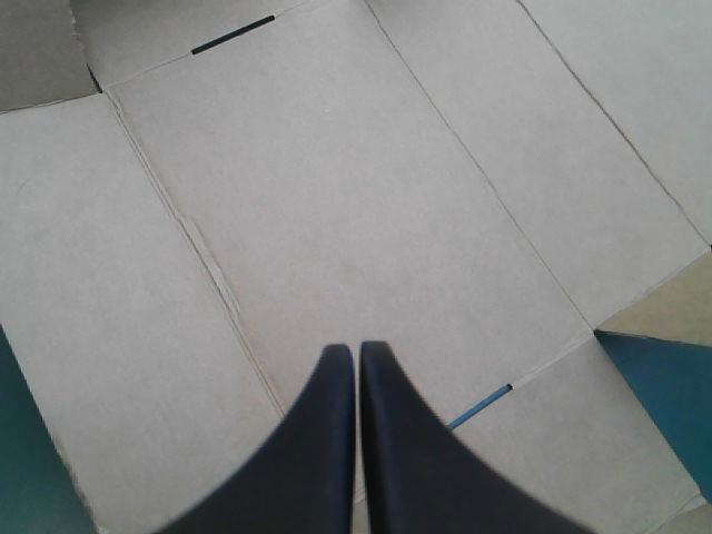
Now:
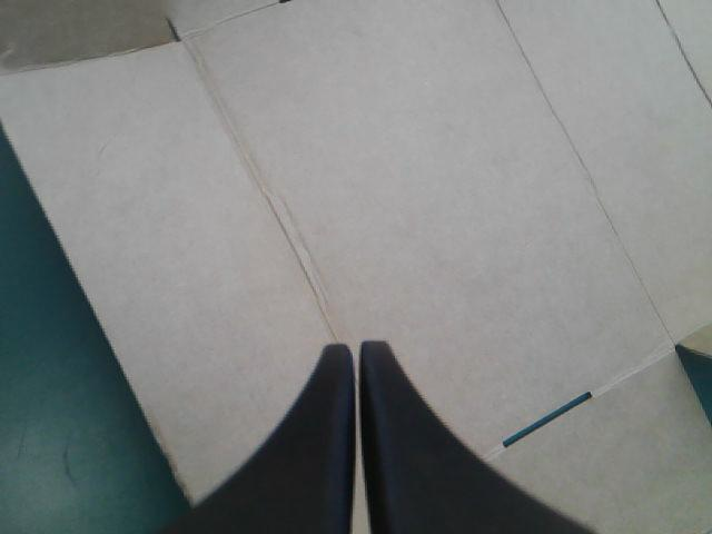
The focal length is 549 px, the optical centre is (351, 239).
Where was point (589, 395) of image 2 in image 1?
[509, 387]
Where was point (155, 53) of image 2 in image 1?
[75, 104]
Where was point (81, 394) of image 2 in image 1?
out of view
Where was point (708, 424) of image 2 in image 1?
[641, 411]
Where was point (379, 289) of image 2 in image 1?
[290, 297]
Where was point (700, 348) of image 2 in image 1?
[621, 330]
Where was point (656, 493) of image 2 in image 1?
[595, 487]
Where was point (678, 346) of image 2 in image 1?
[596, 331]
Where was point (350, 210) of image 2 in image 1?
[259, 225]
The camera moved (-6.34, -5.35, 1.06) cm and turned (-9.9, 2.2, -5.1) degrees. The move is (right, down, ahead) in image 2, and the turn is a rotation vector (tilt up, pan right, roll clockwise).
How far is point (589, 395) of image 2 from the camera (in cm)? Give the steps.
Match in image 1: (509, 387)
Lens distortion: small
Corrected for the turn = (509, 387) rotated by (9.9, -2.2, 5.1) degrees = (473, 300)
Parallax in x = 473 - 589 = -116 px
Pixels from centre = 473 - 351 = 122 px
Depth = (focal length · move right - pixels from centre · move ahead) / parallax = (549 · (-6.34) - 122 · 1.06) / (-116) = (-3480.66 - 129.32) / (-116) = -3609.98 / (-116) = 31.1 cm
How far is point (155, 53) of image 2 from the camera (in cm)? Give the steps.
Match in image 1: (75, 104)
Lens distortion: small
Corrected for the turn = (75, 104) rotated by (9.9, -2.2, 5.1) degrees = (48, -34)
Parallax in x = 48 - 155 = -107 px
Pixels from centre = 48 - 351 = -303 px
Depth = (focal length · move right - pixels from centre · move ahead) / parallax = (549 · (-6.34) - (-303) · 1.06) / (-107) = (-3480.66 - (-321.18)) / (-107) = -3159.48 / (-107) = 29.5 cm
